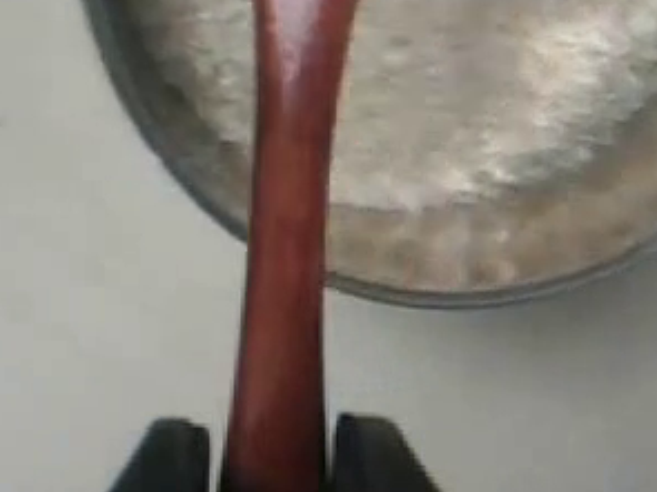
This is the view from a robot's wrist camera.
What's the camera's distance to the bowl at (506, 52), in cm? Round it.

22 centimetres

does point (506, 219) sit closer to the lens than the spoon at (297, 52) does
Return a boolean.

False

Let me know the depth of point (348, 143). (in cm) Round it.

22 centimetres

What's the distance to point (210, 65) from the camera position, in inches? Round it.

8 inches

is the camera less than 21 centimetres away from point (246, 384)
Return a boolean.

True

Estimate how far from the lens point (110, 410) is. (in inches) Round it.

11 inches

